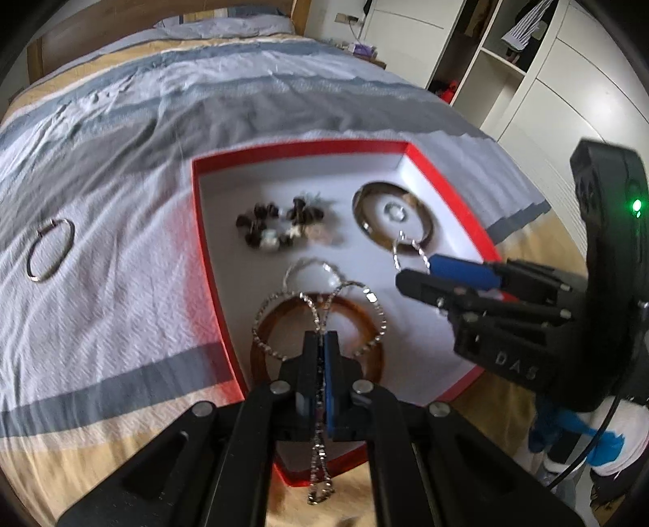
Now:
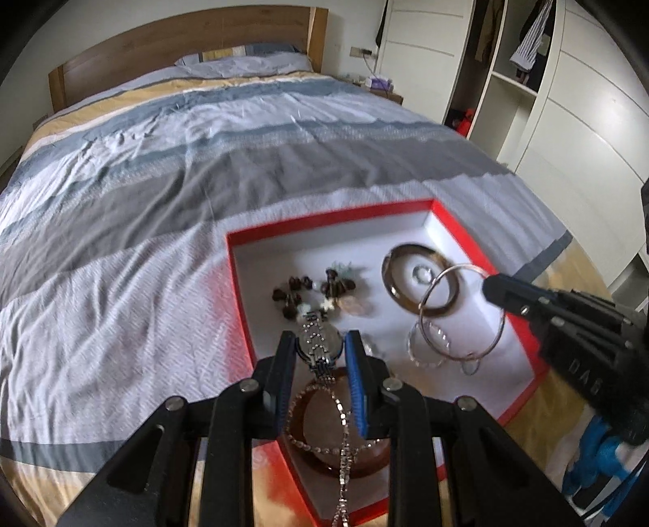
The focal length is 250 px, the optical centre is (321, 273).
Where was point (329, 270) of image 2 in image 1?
[296, 199]
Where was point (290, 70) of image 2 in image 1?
[271, 31]
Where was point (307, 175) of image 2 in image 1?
[279, 118]
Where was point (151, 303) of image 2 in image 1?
[114, 240]
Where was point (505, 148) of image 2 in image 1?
[487, 121]
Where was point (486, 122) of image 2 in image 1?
[470, 95]
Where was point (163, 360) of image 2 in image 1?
[123, 298]
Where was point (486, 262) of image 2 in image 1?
[462, 204]
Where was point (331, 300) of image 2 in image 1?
[297, 227]
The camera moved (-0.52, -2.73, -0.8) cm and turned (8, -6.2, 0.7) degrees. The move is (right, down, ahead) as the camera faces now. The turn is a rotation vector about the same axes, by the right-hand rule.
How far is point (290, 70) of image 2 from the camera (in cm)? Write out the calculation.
Same point in image 1: (271, 31)
Lens distortion: too large to triangulate
Depth ≈ 98.0 cm
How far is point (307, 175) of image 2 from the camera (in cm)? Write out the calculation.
Same point in image 1: (279, 118)
Lens distortion: too large to triangulate
Depth ≈ 29.4 cm
